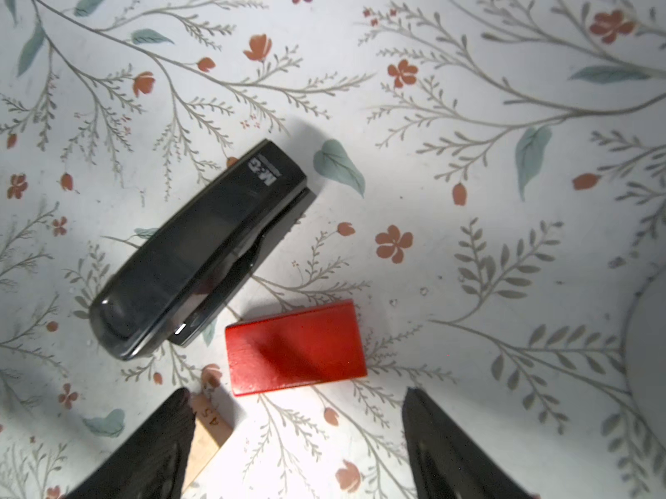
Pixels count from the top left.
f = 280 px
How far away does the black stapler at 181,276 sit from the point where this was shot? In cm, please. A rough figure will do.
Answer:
10 cm
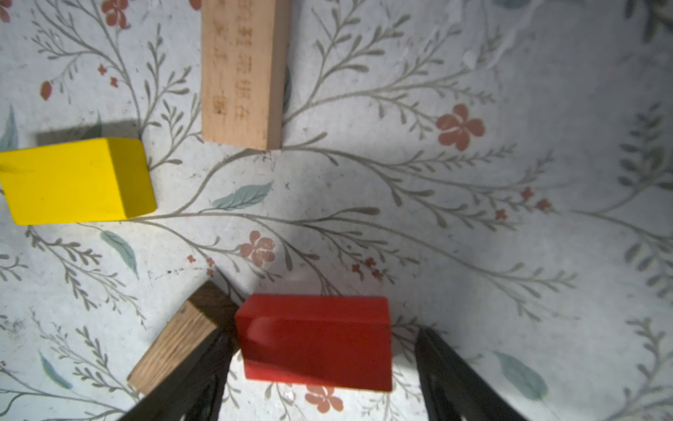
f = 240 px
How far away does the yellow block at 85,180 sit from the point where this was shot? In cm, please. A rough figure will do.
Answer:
9 cm
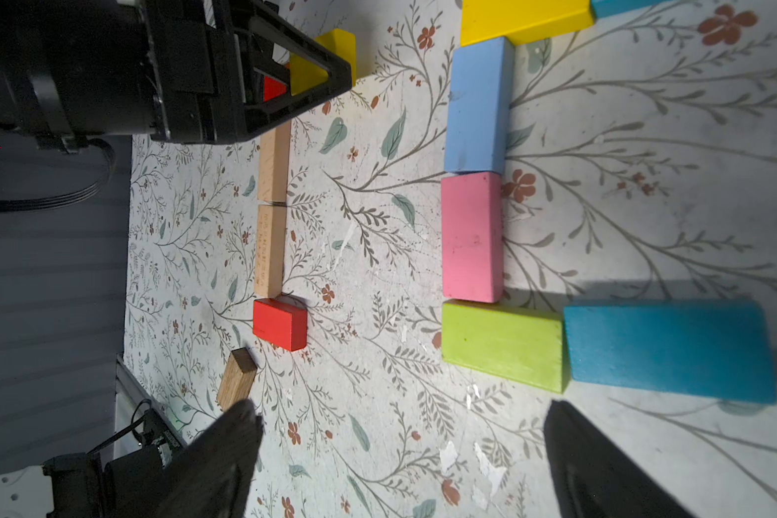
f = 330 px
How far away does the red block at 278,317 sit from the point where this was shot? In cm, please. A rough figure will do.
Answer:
28 cm
